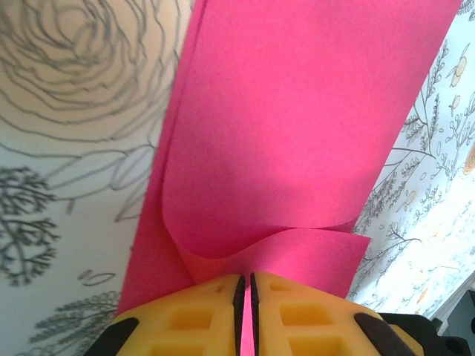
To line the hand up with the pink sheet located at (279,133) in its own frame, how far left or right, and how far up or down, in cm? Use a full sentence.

Aligning the claw with the pink sheet located at (279,133) in the gripper frame takes 0.9 centimeters right and 4.8 centimeters up.

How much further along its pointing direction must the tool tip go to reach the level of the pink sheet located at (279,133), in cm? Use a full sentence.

The along-axis distance from the fingertips to the pink sheet located at (279,133) works out to 0.7 centimeters.

